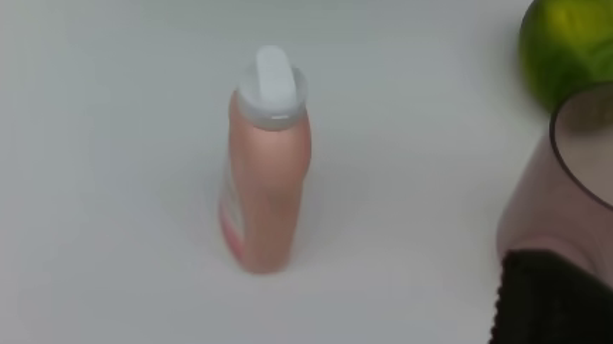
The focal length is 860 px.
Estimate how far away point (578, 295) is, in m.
0.102
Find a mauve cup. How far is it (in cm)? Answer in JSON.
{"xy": [574, 203], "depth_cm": 33.3}
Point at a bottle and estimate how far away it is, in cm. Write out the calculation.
Position in the image: (268, 163)
Edges: (230, 156), (309, 164)
Size in pixels = √((309 - 230)² + (164 - 156)²) = 79 px
True size ≈ 3.3 cm
Depth = focal length × true size / size in pixels = 860 × 3.3 / 79 = 35.9 cm
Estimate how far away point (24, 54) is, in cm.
48.4
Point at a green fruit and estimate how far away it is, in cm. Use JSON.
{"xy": [579, 31], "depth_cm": 43.7}
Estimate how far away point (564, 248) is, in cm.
35.3
